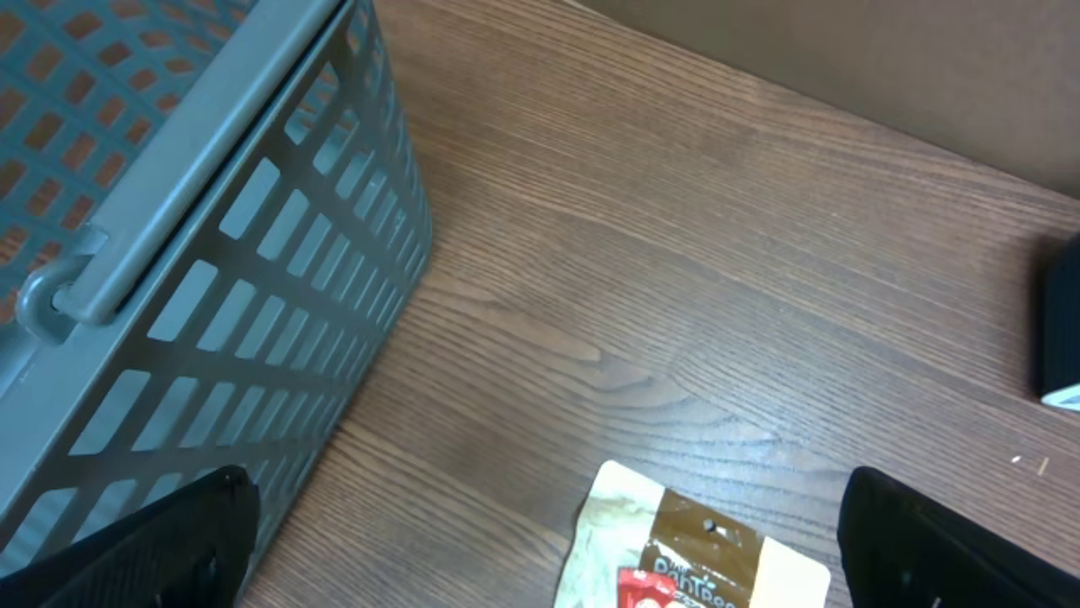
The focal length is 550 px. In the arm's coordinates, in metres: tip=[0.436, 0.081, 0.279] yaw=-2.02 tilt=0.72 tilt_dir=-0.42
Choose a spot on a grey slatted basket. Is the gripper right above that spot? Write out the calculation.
Grey slatted basket: at (208, 304)
Spot straight below the gripper: (549, 467)
Error right in the picture ≈ -0.107 m
Error up in the picture ≈ 0.053 m
Picture right, in the arm's axes = (cos(yaw), sin(yaw)) = (cos(-2.02), sin(-2.02)) = (-0.434, -0.901)
Picture up, in the arm's axes = (-sin(yaw), cos(yaw)) = (0.901, -0.434)
Move = error right × picture right + error up × picture up = -0.107 × (-0.434, -0.901) + 0.053 × (0.901, -0.434) = (0.094, 0.073) m
Goal = tip + move = (0.436, 0.081) + (0.094, 0.073) = (0.530, 0.154) m
Distance to move = √(0.094² + 0.073²) = 0.119 m
Lined up (within 0.02 m)? 0.119 ≥ 0.02, so no
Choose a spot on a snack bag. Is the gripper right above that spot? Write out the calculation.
Snack bag: at (647, 532)
Spot straight below the gripper: (549, 467)
Error right in the picture ≈ 0.062 m
Error up in the picture ≈ -0.040 m
Picture right, in the arm's axes = (cos(yaw), sin(yaw)) = (cos(-2.02), sin(-2.02)) = (-0.434, -0.901)
Picture up, in the arm's axes = (-sin(yaw), cos(yaw)) = (0.901, -0.434)
Move = error right × picture right + error up × picture up = 0.062 × (-0.434, -0.901) + (-0.040) × (0.901, -0.434) = (-0.063, -0.039) m
Goal = tip + move = (0.436, 0.081) + (-0.063, -0.039) = (0.373, 0.042) m
Distance to move = √((-0.063)² + (-0.039)²) = 0.074 m
Lined up (within 0.02 m)? 0.074 ≥ 0.02, so no
